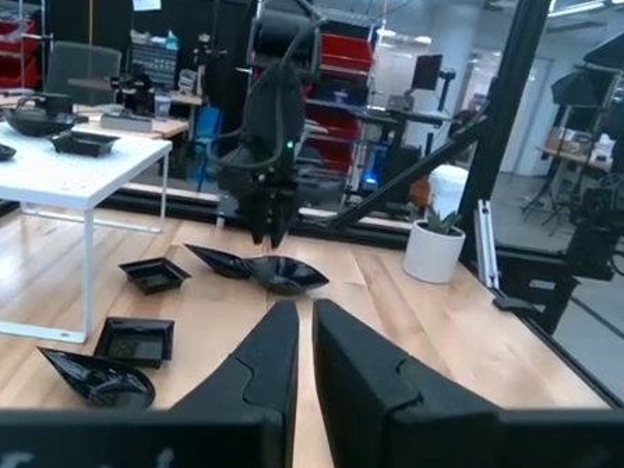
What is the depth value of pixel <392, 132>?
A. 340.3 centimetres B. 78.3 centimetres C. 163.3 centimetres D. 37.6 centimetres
A
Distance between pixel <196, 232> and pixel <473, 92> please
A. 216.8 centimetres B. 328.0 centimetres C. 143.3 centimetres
B
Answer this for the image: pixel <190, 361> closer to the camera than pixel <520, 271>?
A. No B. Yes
B
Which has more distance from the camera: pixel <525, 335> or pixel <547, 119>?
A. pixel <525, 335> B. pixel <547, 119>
B
